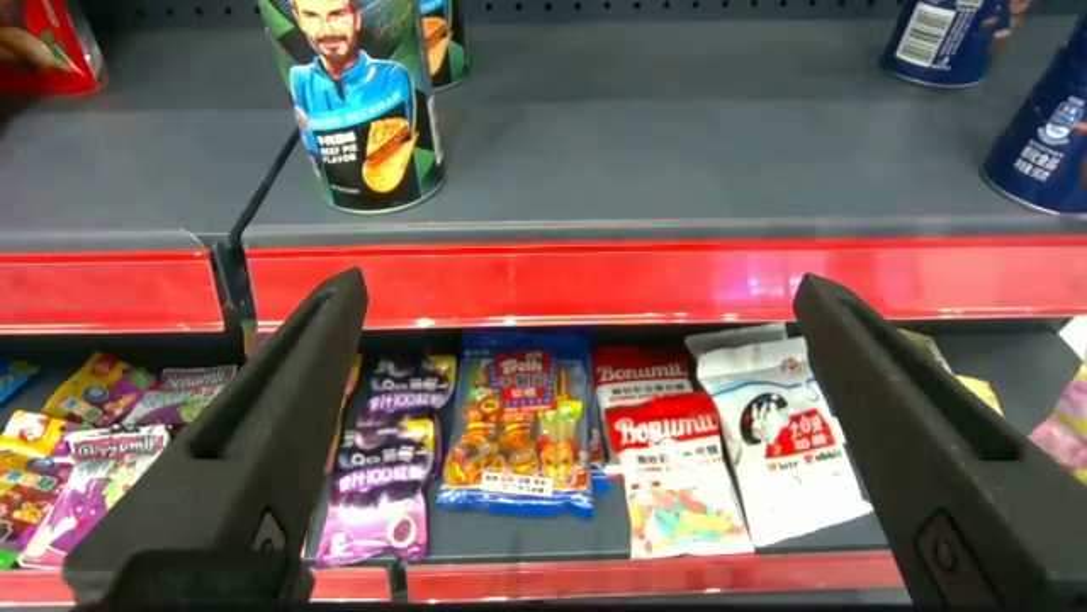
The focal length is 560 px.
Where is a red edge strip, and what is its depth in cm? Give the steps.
Position in the image: (129, 291)
Edges: (110, 252), (112, 332)
Apparent size = √((112 - 110)² + (332 - 252)²) = 80 px
Actual size ≈ 4.1 cm
Distance = focal length · actual size / apparent size = 560 · 4.1 / 80 = 28.7 cm
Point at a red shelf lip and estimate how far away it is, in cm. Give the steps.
Position in the image: (979, 277)
Edges: (667, 242), (668, 322)
Apparent size = √((668 - 667)² + (322 - 242)²) = 80 px
Actual size ≈ 3.8 cm
Distance = focal length · actual size / apparent size = 560 · 3.8 / 80 = 26.6 cm
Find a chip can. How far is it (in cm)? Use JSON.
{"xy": [345, 41], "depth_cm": 21.9}
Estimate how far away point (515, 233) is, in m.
0.26
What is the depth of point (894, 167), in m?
0.30
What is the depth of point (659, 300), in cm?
26.6
